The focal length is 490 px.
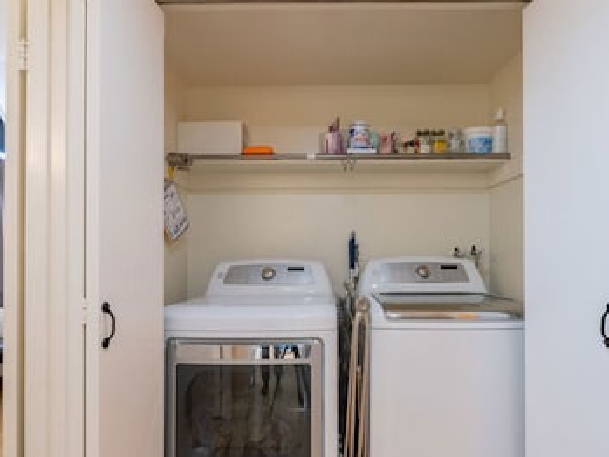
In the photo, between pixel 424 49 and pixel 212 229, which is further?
pixel 212 229

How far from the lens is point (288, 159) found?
2.25 meters

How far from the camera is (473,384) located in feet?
5.32

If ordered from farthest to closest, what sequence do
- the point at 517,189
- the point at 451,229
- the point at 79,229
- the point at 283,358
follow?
the point at 451,229, the point at 517,189, the point at 283,358, the point at 79,229

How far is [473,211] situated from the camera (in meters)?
2.53

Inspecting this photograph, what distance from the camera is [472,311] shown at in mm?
1709

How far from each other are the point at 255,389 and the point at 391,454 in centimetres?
53

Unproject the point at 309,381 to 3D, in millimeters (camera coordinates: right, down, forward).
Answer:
(25, 538, 1680)

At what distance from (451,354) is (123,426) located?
105 centimetres

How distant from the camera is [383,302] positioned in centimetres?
196

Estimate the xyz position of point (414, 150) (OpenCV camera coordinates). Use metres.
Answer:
(0.54, -0.37, 2.33)

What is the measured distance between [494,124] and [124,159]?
1.67 m

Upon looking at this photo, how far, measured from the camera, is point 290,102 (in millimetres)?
2695

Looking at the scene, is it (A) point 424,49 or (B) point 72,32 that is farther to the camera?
(A) point 424,49

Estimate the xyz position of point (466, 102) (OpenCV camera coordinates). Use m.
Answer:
(0.89, -0.68, 2.61)

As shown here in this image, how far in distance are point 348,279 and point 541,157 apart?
126 centimetres

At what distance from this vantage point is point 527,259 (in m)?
1.62

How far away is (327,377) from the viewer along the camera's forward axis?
1.68 metres

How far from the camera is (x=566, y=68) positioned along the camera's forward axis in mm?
1397

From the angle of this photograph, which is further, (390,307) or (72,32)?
(390,307)

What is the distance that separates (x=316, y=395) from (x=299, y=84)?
168cm

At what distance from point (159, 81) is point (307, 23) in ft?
2.17

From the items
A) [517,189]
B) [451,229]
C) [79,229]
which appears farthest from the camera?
[451,229]
